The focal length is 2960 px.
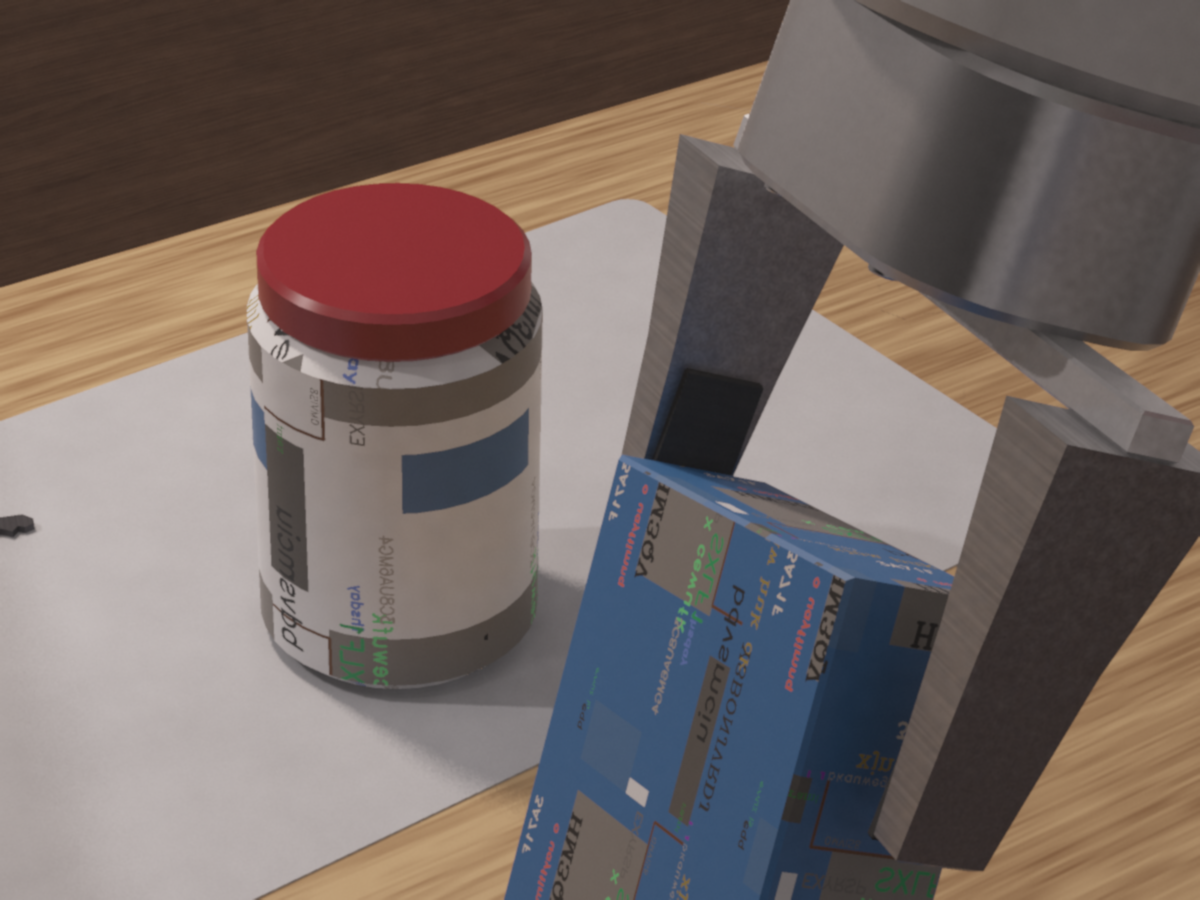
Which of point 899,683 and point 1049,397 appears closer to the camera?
point 899,683

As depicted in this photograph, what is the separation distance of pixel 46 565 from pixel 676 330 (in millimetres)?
475

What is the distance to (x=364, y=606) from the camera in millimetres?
828

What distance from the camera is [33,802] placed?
0.807 m

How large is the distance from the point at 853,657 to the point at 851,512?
0.533 meters

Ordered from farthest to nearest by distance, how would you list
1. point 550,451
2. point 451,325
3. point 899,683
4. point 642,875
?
point 550,451 > point 451,325 > point 642,875 > point 899,683

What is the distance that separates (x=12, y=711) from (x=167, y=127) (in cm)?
191.4

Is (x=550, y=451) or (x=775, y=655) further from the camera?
(x=550, y=451)

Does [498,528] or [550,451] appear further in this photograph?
[550,451]

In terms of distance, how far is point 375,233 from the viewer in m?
0.815

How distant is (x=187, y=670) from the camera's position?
2.808 ft

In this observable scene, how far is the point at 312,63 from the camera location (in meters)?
2.817

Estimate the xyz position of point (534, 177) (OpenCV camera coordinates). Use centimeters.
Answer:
(-2.5, -10.2, 110.7)

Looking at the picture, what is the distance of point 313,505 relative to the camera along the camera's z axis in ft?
2.674

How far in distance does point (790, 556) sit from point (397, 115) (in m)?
2.355

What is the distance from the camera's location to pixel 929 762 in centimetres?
38.3

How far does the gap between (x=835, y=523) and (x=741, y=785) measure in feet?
0.171

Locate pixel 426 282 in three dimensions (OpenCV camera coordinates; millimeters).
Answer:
(-47, -45, 794)

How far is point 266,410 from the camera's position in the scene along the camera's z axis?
0.813 m

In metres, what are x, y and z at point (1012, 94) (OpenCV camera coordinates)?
(0.052, -0.045, 0.374)

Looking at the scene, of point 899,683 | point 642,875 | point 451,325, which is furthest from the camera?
point 451,325

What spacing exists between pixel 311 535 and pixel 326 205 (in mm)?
92

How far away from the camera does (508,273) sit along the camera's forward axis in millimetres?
799
